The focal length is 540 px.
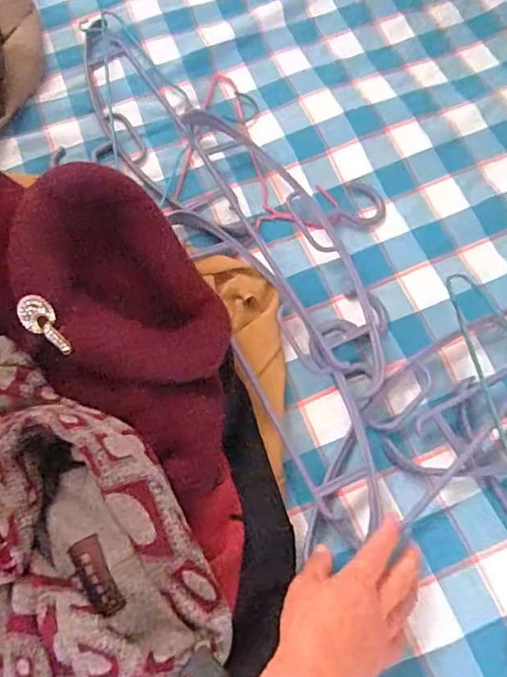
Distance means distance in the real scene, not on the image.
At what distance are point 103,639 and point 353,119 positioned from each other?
63.6 cm

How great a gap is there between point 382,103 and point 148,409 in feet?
1.689

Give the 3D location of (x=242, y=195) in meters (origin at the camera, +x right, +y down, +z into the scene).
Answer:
(-0.016, -0.185, 0.674)

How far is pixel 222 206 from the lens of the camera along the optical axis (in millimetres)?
665

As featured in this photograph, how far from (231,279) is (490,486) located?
324 mm

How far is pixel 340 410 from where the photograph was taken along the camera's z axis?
62.2cm

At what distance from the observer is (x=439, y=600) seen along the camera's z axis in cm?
57.8

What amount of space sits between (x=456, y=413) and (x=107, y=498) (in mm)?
385

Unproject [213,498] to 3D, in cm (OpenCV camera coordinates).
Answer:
(-4.2, 13.6, 52.2)

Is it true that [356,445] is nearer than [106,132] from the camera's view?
Yes

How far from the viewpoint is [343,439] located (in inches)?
24.03

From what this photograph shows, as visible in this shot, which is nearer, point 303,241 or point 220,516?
point 220,516

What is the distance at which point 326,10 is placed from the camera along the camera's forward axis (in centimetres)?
77.5

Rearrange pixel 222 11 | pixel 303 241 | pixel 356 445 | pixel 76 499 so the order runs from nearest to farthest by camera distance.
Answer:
pixel 76 499, pixel 356 445, pixel 303 241, pixel 222 11

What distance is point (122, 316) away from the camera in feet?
1.730

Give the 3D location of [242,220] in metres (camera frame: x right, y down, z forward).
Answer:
(-0.017, -0.151, 0.667)

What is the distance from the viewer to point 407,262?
0.685m

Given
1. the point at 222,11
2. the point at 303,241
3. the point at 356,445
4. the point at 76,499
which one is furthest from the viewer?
the point at 222,11

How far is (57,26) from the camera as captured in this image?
720 millimetres

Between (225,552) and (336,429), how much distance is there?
17.5 centimetres

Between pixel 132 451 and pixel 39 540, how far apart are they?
4.16 inches

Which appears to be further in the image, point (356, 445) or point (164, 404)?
point (356, 445)

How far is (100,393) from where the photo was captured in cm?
52.0
